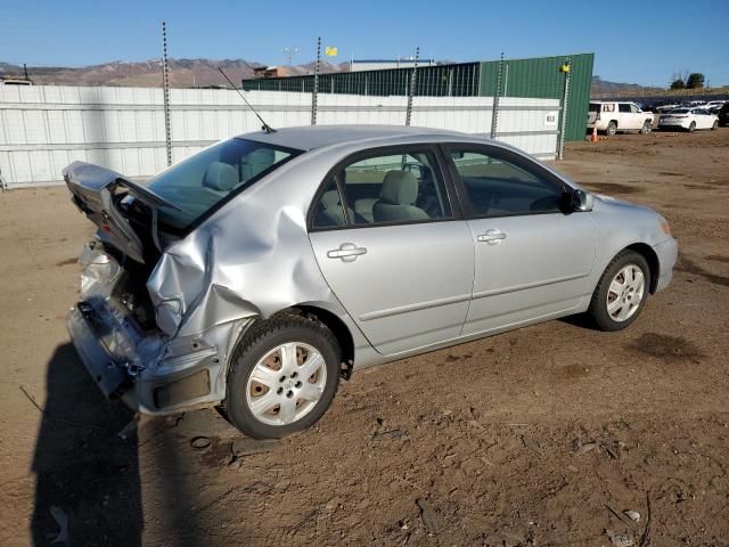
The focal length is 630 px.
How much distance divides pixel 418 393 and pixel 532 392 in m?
0.73

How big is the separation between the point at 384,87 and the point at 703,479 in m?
26.7

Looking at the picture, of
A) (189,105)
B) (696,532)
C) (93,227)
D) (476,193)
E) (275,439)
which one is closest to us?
(696,532)

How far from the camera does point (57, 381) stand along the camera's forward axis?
3988 mm

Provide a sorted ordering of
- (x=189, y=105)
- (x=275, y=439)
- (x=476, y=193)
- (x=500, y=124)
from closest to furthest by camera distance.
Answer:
1. (x=275, y=439)
2. (x=476, y=193)
3. (x=189, y=105)
4. (x=500, y=124)

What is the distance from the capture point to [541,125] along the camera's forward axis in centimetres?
1753

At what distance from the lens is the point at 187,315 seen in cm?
290

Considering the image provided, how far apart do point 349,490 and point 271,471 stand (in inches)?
16.3

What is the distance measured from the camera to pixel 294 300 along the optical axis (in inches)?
124

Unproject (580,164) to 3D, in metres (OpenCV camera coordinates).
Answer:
(6.15, -3.10, 17.98)

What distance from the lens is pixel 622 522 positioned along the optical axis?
9.12 feet

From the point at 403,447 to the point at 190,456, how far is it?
1104 mm

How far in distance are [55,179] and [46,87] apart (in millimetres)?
1580

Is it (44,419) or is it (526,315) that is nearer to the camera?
(44,419)

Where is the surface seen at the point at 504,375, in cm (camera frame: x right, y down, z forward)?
(93, 68, 421)

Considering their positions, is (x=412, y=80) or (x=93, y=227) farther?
(x=412, y=80)

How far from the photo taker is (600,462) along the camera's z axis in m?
3.22

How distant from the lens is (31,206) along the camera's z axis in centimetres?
957

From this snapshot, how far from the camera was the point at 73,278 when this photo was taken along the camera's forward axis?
19.8 feet

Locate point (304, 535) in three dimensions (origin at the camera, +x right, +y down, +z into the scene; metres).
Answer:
(-0.25, 1.11, 2.68)

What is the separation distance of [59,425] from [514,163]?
3199 millimetres

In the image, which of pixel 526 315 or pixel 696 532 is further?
pixel 526 315

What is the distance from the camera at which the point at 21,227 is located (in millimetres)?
8219
